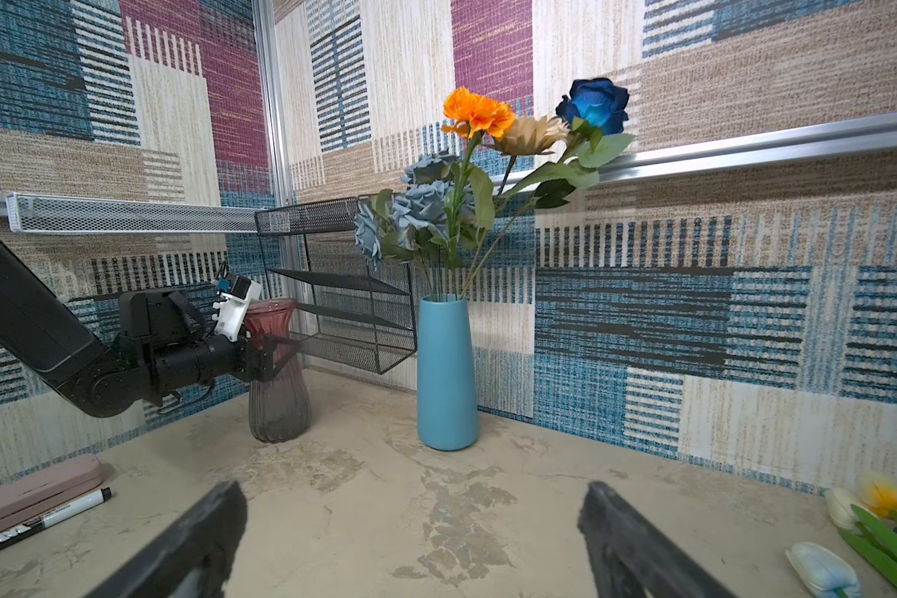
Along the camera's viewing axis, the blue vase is 51.4 centimeters out.
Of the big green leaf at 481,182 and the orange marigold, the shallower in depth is the orange marigold.
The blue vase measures 8.4 centimeters across.
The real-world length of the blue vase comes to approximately 21.9 centimeters.
